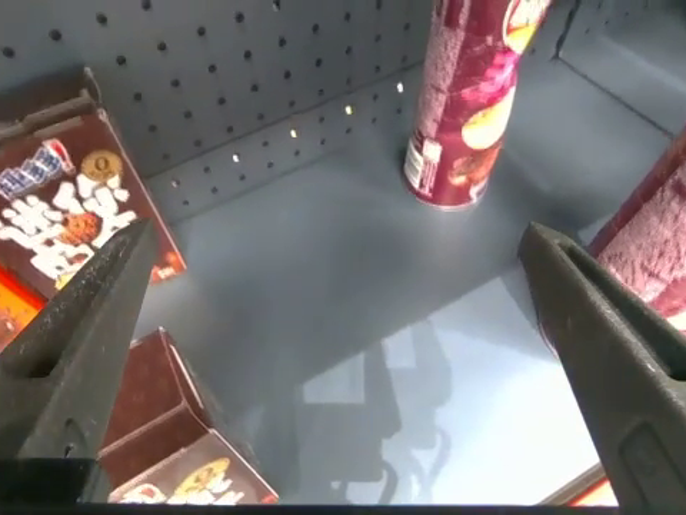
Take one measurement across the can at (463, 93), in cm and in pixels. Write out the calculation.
Physical span ≈ 5.6 cm
Opposite edges: (424, 80), (510, 109)
Apparent span = √((510 - 424)² + (109 - 80)²) = 91 px
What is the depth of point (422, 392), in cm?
28.7
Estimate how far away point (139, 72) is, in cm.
27.4
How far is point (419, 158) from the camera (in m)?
0.335
